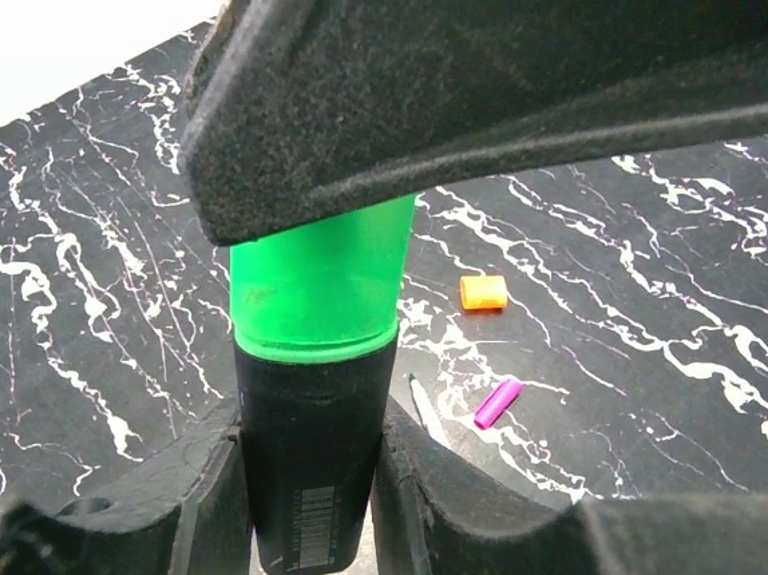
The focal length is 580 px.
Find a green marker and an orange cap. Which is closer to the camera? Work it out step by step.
Green marker: at (317, 273), depth ≈ 8.4 cm
Orange cap: at (483, 290), depth ≈ 43.6 cm
Compare the depths: 8.4 < 43.6
Answer: green marker
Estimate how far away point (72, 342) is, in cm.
44.1
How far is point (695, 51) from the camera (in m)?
0.063
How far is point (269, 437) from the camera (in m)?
0.104
